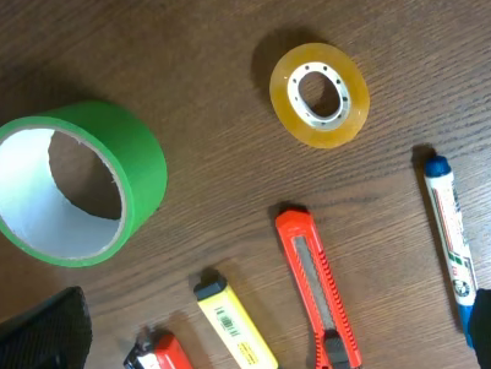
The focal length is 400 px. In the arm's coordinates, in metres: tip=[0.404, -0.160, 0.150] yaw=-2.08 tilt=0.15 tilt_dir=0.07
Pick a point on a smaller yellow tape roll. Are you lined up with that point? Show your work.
Smaller yellow tape roll: pixel (320, 131)
Going straight down, the gripper lands at: (305, 142)
Error right in the picture: about 0.008 m
Error up in the picture: about 0.011 m
Picture right, in the arm's axes = (cos(yaw), sin(yaw)) = (cos(-2.08), sin(-2.08)) = (-0.487, -0.873)
Picture up, in the arm's axes = (-sin(yaw), cos(yaw)) = (0.873, -0.487)
Move = error right * picture right + error up * picture up = 0.008 * (-0.487, -0.873) + 0.011 * (0.873, -0.487) = (0.006, -0.012) m
Target = tip + move = (0.404, -0.160) + (0.006, -0.012) = (0.410, -0.172) m
Distance to move = sqrt(0.006^2 + (-0.012)^2) = 0.013 m
Lined up (within 0.02 m)? 0.013 < 0.02, so yes
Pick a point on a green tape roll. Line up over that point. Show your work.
Green tape roll: pixel (72, 238)
Going straight down, the gripper lands at: (305, 142)
Error right in the picture: about -0.142 m
Error up in the picture: about -0.058 m
Picture right, in the arm's axes = (cos(yaw), sin(yaw)) = (cos(-2.08), sin(-2.08)) = (-0.487, -0.873)
Picture up, in the arm's axes = (-sin(yaw), cos(yaw)) = (0.873, -0.487)
Move = error right * picture right + error up * picture up = -0.142 * (-0.487, -0.873) + (-0.058) * (0.873, -0.487) = (0.019, 0.152) m
Target = tip + move = (0.404, -0.160) + (0.019, 0.152) = (0.423, -0.008) m
Distance to move = sqrt(0.019^2 + 0.152^2) = 0.153 m
Lined up before moving (within 0.02 m)? 0.153 >= 0.02, so no
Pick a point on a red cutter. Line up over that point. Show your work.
Red cutter: pixel (339, 361)
Going straight down, the gripper lands at: (305, 142)
Error right in the picture: about 0.028 m
Error up in the picture: about -0.155 m
Picture right, in the arm's axes = (cos(yaw), sin(yaw)) = (cos(-2.08), sin(-2.08)) = (-0.487, -0.873)
Picture up, in the arm's axes = (-sin(yaw), cos(yaw)) = (0.873, -0.487)
Move = error right * picture right + error up * picture up = 0.028 * (-0.487, -0.873) + (-0.155) * (0.873, -0.487) = (-0.149, 0.051) m
Target = tip + move = (0.404, -0.160) + (-0.149, 0.051) = (0.255, -0.109) m
Distance to move = sqrt((-0.149)^2 + 0.051^2) = 0.157 m
Lined up before moving (within 0.02 m)? 0.157 >= 0.02, so no
